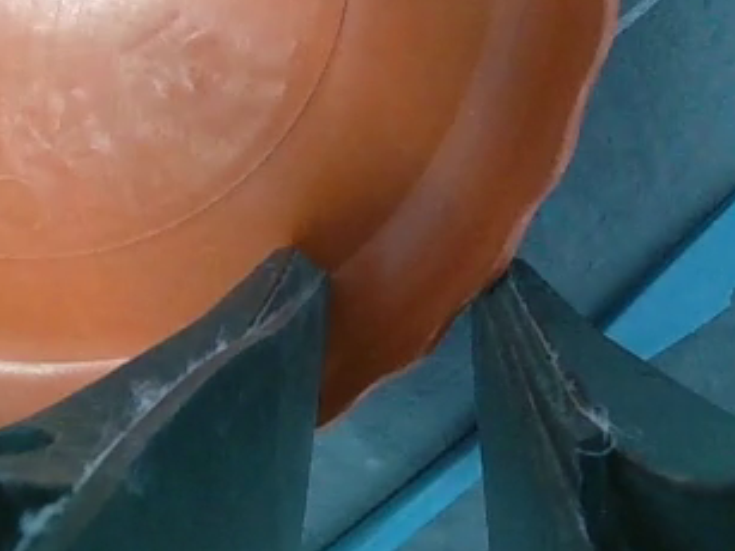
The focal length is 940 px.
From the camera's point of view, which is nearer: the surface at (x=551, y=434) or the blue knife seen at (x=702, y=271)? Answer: Pretty sure it's the surface at (x=551, y=434).
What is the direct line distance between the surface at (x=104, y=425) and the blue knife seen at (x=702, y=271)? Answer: About 0.104 metres apart.
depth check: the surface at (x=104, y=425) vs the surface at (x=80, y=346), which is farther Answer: The surface at (x=80, y=346), it's more distant.
